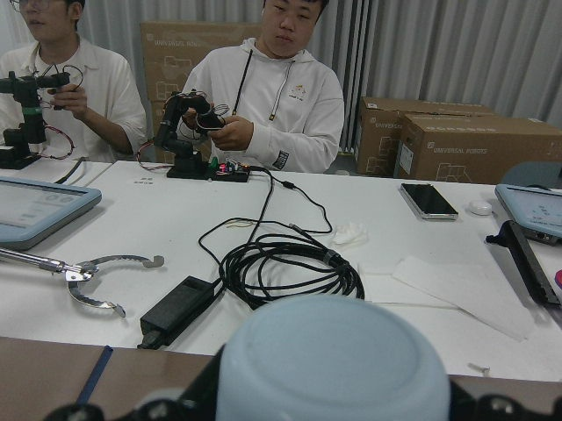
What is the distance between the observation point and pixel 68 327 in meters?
0.547

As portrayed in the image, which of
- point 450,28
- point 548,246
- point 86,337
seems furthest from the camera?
point 450,28

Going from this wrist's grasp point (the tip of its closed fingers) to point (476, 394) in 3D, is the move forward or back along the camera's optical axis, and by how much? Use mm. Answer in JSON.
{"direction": "forward", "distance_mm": 228}

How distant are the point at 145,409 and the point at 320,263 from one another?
59.6 centimetres

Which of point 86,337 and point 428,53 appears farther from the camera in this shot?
point 428,53

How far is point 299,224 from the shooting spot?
32.29 inches

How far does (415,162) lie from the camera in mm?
2428

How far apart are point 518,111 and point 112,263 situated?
3282 mm

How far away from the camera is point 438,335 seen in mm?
562

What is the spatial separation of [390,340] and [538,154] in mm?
2773

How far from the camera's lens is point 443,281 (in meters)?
0.668

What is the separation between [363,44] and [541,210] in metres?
2.375

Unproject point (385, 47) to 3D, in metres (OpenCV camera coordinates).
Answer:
(0.731, -1.166, 2.921)

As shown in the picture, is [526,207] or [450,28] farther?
[450,28]

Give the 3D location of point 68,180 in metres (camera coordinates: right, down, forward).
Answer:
(-0.498, -0.070, 0.945)

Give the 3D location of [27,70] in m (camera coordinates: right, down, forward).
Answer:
(-0.812, -0.446, 1.293)

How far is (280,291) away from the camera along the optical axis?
2.027ft

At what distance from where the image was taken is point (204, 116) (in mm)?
1066

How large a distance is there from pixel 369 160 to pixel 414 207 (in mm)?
2047

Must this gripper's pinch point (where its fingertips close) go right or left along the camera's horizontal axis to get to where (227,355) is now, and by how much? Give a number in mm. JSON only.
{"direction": "left", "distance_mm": 28}

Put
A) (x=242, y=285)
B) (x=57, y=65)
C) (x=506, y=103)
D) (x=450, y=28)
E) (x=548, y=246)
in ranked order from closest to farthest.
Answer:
(x=242, y=285)
(x=548, y=246)
(x=57, y=65)
(x=450, y=28)
(x=506, y=103)

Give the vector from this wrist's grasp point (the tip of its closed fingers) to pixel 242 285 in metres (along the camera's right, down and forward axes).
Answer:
(-0.073, 0.056, 0.460)

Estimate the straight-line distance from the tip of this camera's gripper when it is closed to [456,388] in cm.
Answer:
5.6

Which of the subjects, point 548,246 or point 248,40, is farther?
point 248,40

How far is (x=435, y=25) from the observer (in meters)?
2.833

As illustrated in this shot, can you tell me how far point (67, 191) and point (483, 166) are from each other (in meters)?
2.309

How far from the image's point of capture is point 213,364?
0.135 meters
